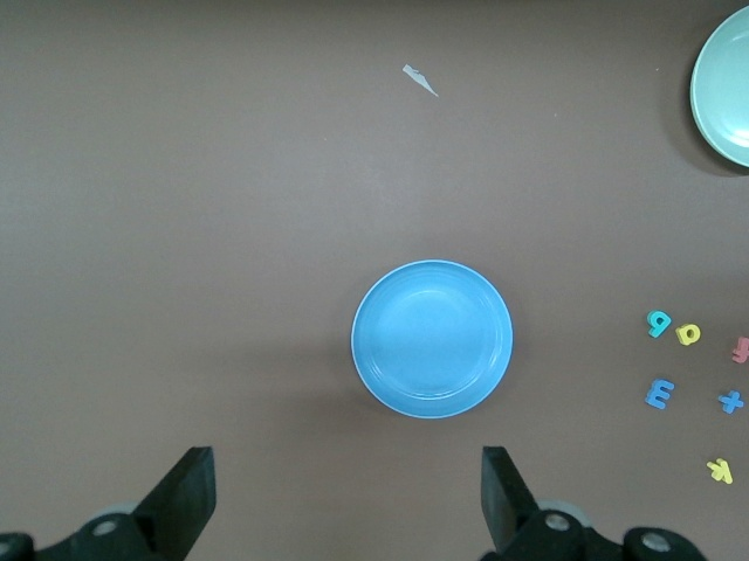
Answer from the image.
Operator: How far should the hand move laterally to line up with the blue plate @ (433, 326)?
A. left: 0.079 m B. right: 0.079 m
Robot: B
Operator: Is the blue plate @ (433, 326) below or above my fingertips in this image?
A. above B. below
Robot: A
